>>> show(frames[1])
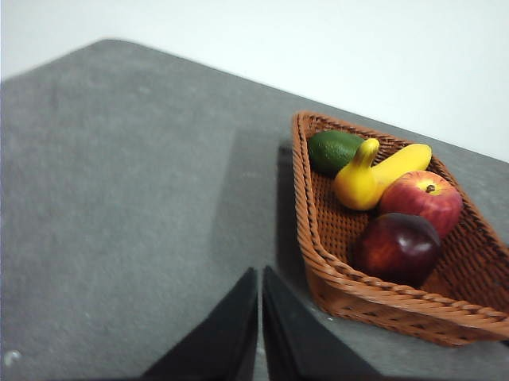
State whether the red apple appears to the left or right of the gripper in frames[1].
right
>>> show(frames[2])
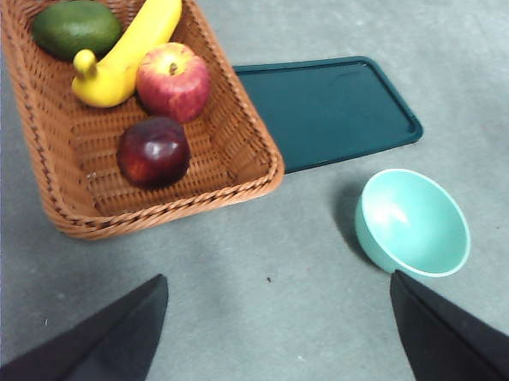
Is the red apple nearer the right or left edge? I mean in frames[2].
left
